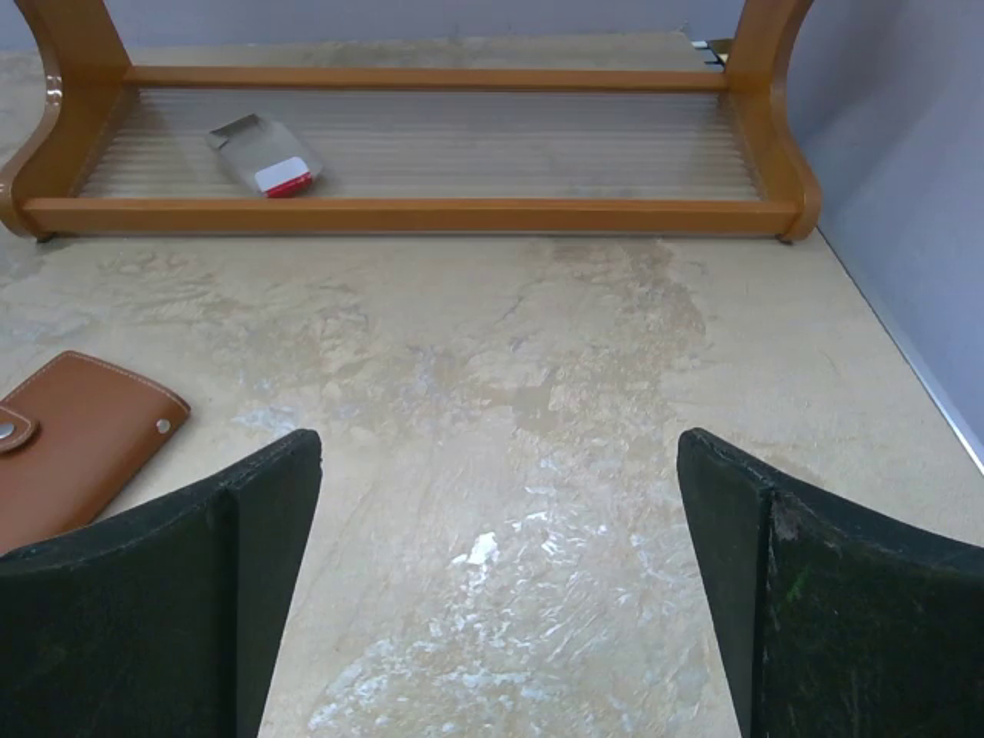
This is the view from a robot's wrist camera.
- distance from fingertips to the leather at [83, 415]: 9 inches.
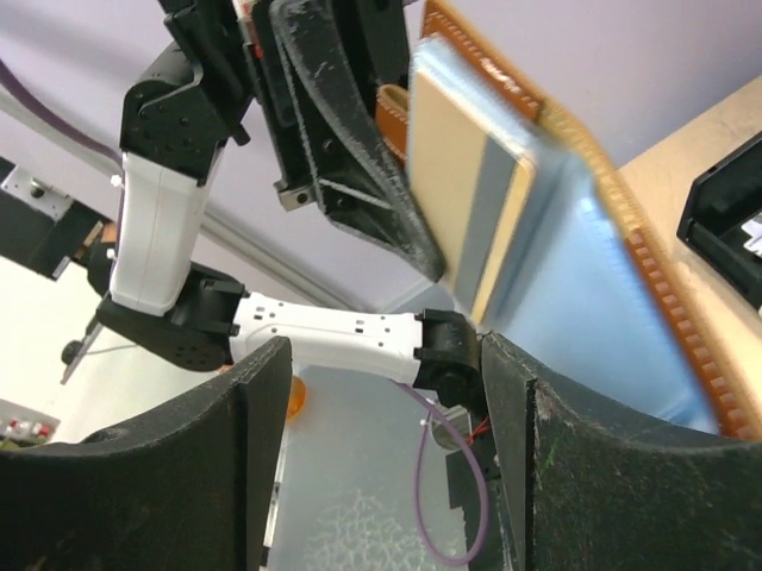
- distance from fingertips to the card holder at [692, 339]: 3 inches.
